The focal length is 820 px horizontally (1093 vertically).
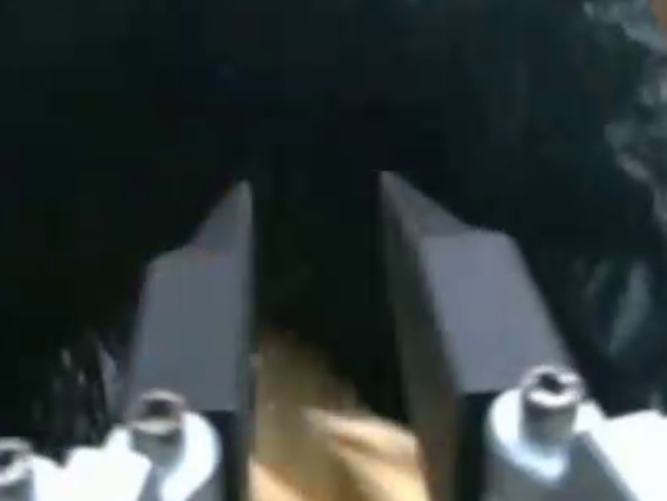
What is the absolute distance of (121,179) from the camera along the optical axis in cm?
29.3

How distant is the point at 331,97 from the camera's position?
0.280m

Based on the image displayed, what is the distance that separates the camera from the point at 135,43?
273 millimetres

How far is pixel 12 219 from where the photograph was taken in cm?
27.7

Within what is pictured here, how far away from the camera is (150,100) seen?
0.932 ft

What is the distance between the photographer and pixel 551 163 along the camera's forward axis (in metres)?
0.227

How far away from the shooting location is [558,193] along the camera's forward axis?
226 mm

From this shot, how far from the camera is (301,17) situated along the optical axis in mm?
274
